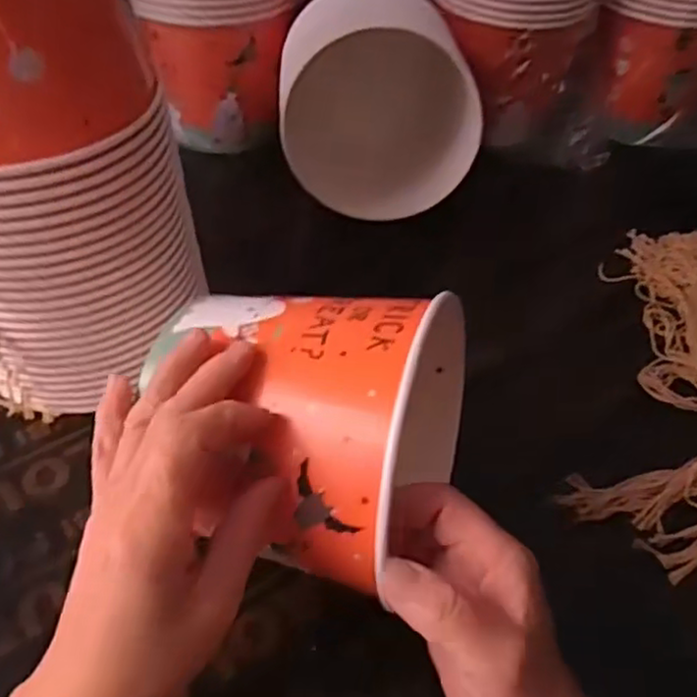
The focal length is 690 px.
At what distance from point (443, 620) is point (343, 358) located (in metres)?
0.12

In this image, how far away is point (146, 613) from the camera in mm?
250

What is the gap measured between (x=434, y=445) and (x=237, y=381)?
0.522 feet

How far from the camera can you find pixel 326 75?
1.842 feet

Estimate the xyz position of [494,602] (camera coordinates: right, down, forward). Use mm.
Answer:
(62, 108, 283)

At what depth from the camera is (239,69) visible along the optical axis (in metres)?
0.65

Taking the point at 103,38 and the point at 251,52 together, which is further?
the point at 251,52

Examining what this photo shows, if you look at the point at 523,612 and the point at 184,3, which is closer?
the point at 523,612

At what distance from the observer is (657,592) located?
38.0 centimetres

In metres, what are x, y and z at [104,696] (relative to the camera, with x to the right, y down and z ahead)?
(-0.087, 0.125, 0.250)

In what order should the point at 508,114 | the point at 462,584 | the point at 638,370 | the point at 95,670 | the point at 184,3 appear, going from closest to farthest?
the point at 95,670 < the point at 462,584 < the point at 638,370 < the point at 184,3 < the point at 508,114

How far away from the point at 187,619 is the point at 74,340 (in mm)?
255

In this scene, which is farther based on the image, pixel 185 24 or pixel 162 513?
pixel 185 24

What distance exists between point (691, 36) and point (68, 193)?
57.5 cm

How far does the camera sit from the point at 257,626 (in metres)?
0.38

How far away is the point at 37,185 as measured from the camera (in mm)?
388

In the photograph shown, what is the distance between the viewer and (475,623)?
0.849 ft

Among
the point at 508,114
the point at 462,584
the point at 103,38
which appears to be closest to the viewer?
the point at 462,584

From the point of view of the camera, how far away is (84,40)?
344 millimetres

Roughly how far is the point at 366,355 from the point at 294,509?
0.246 ft

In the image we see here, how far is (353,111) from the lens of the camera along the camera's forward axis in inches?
23.08

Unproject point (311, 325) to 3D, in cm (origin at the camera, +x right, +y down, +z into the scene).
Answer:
(-1.7, -1.1, 32.7)

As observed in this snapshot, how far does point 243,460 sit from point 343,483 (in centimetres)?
5.0
